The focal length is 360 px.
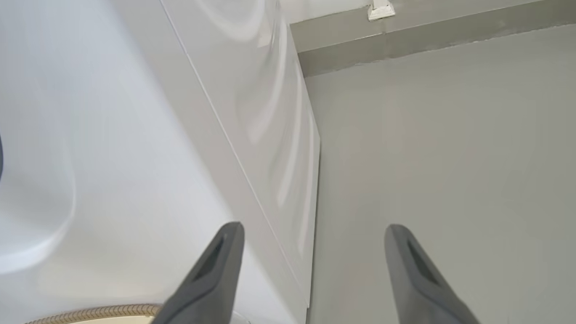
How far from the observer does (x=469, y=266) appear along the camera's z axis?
1.384ft

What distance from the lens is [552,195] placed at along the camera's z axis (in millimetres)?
462

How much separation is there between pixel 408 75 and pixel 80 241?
74.7cm

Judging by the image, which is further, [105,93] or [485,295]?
[485,295]

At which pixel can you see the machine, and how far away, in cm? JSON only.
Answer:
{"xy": [142, 96], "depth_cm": 20.7}

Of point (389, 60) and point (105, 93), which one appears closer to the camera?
point (105, 93)

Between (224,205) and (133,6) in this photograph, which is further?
(224,205)

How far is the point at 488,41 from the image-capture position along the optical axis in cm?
83.5

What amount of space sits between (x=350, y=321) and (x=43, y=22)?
40.6cm

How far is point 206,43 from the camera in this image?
0.896 ft

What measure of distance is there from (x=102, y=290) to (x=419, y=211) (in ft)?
1.37

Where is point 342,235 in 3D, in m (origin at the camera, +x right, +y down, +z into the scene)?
(0.082, 0.109, 0.521)

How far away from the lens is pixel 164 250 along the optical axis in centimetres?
30.3

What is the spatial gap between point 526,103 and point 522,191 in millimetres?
234

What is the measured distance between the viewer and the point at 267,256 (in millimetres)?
329

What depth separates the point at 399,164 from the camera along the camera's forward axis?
1.973 ft

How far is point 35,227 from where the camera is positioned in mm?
328

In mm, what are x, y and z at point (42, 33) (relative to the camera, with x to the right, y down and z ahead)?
(-130, -68, 191)
